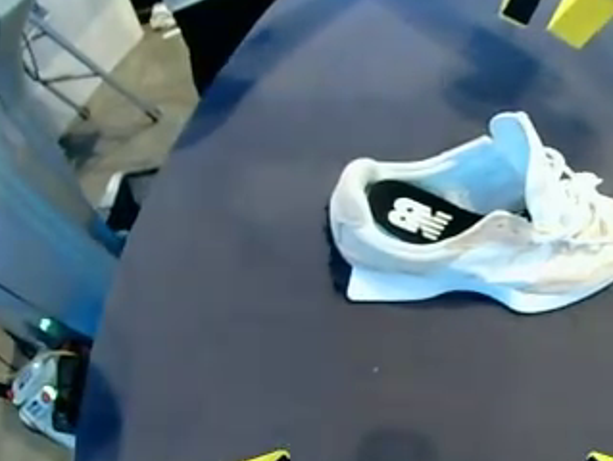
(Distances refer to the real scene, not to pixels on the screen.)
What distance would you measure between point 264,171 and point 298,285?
151 millimetres

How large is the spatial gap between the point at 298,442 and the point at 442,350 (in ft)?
0.48

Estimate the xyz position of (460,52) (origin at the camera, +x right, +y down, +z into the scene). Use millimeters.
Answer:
(199, -269, 524)

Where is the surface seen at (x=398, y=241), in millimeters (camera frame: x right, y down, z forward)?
(67, 7, 289)

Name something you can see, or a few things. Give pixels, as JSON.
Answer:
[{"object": "sneaker", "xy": [479, 223]}]

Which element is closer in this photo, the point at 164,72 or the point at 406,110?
the point at 406,110

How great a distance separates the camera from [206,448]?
318 mm

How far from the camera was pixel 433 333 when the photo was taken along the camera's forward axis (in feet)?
1.07

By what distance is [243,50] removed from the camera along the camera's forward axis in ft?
2.04

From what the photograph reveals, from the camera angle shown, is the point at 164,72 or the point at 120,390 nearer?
the point at 120,390

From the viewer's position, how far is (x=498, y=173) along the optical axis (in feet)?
0.98

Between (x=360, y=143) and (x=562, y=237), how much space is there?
257 mm

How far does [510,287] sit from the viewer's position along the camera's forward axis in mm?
299

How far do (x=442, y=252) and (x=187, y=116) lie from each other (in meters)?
1.78

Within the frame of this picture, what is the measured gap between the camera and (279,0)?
708 millimetres

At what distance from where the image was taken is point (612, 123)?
0.41 m

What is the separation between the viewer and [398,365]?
0.32 meters

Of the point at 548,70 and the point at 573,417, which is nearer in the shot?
the point at 573,417
